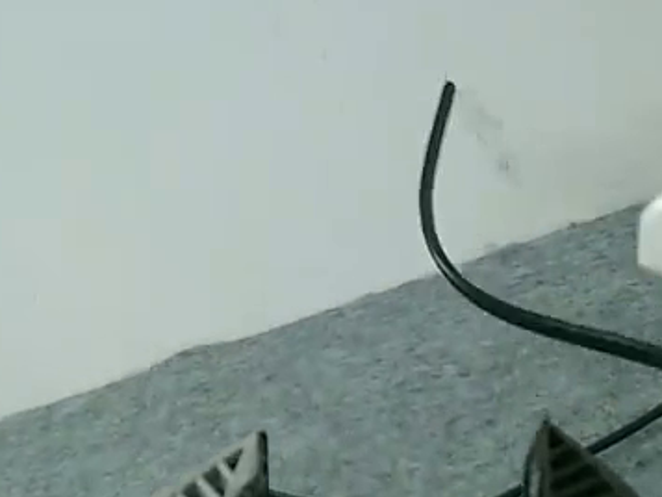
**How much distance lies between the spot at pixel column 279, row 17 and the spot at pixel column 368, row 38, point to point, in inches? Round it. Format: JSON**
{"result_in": 2}

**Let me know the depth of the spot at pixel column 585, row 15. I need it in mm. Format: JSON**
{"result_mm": 436}

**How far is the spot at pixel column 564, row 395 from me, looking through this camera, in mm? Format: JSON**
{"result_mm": 342}

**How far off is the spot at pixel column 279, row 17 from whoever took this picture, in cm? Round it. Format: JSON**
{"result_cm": 43}

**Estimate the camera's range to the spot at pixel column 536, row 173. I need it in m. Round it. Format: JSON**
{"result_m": 0.46}

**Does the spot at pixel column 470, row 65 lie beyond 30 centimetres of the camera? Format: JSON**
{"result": true}

